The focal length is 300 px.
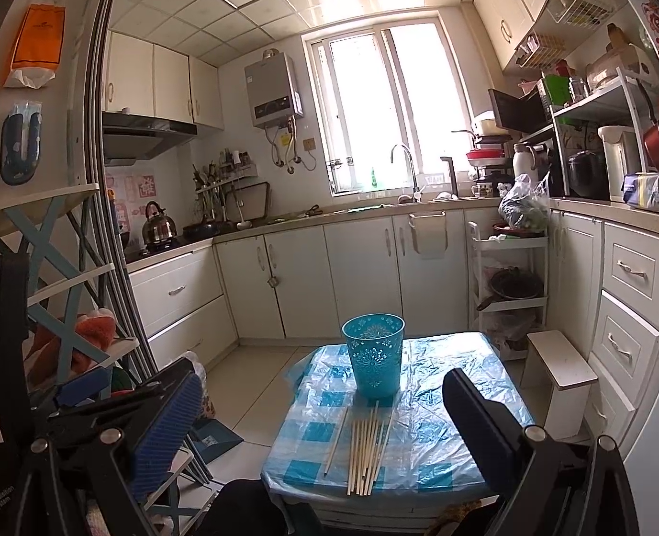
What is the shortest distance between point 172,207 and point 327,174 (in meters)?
1.293

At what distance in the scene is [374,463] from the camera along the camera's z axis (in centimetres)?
42.5

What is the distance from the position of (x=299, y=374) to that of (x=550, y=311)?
1182 mm

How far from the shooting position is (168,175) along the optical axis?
2127mm

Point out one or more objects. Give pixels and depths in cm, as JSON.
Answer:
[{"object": "chopsticks", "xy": [366, 450], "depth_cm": 45.7}, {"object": "cup", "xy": [373, 355], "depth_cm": 58.7}]

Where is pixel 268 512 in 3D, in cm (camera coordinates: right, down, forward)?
(-10.6, 42.6, 37.7)

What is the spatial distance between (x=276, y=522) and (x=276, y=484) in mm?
85

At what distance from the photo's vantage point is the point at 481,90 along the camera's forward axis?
1.628 meters

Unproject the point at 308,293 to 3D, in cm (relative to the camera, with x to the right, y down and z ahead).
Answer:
(-12.5, 15.1, 175.1)

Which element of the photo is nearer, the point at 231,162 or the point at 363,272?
the point at 363,272

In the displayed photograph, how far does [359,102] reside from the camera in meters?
1.983

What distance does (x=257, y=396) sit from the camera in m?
1.393

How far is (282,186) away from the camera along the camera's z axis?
2218mm

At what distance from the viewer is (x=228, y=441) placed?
3.445 ft

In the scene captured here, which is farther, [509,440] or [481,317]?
[481,317]

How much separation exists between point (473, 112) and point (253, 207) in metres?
1.803

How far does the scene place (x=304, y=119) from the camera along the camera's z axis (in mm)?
2048

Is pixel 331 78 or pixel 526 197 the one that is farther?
pixel 331 78
